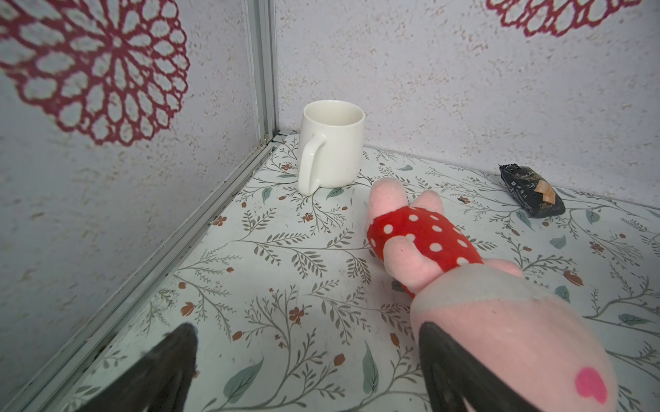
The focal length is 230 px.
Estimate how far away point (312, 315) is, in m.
0.203
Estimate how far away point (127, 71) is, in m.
0.217
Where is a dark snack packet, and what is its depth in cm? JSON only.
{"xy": [531, 192], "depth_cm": 29.6}
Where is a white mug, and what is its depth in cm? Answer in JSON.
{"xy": [330, 142], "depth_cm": 27.4}
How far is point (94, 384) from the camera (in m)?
0.163
